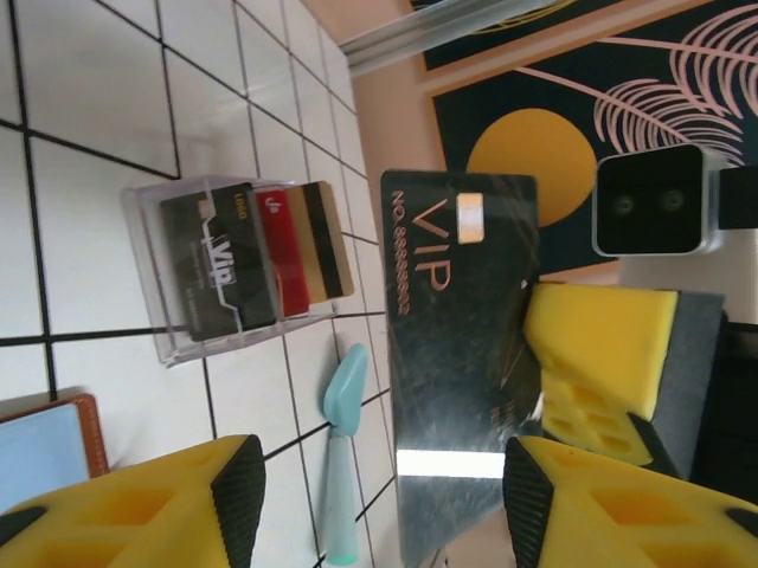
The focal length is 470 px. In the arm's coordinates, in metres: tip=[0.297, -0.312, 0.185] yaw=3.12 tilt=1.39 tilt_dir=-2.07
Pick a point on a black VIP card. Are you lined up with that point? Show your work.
Black VIP card: pixel (461, 356)
Spot straight below the gripper: left of the image
Offset right in the image ≈ 0.011 m
Offset up in the image ≈ 0.023 m
Image right, in the arm's axes = (cos(yaw), sin(yaw)) = (cos(3.12), sin(3.12)) = (-1.000, 0.022)
Image up, in the arm's axes = (-sin(yaw), cos(yaw)) = (-0.022, -1.000)
Move = offset right × image right + offset up × image up = 0.011 × (-1.000, 0.022) + 0.023 × (-0.022, -1.000) = (-0.012, -0.023) m
Goal = tip + move = (0.297, -0.312) + (-0.012, -0.023) = (0.285, -0.335) m
Distance to move = √((-0.012)² + (-0.023)²) = 0.026 m
Lined up (within 0.02 m)? 0.026 ≥ 0.02, so no
